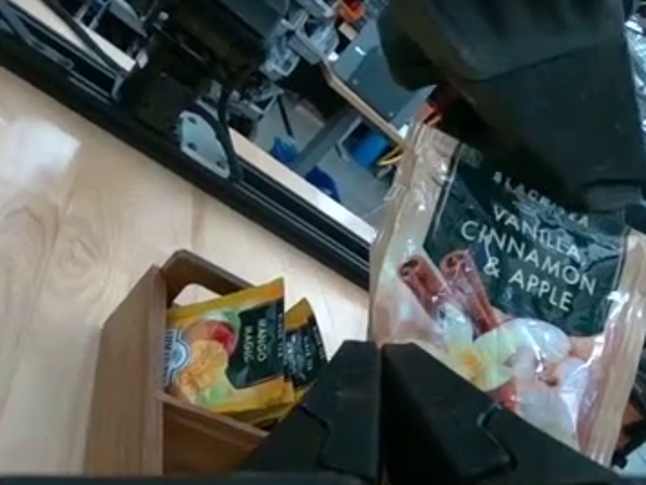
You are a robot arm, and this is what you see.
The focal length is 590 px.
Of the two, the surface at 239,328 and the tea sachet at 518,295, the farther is the surface at 239,328.
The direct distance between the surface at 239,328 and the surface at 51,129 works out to 23.7 centimeters.
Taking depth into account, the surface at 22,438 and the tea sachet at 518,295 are 20.6 centimeters apart.
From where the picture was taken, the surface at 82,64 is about 47.3 centimeters away.
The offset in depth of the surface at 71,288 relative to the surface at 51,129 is -9.9 centimeters.
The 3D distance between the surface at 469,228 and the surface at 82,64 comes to 44.1 centimeters.
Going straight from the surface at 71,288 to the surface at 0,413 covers 9.2 centimeters.
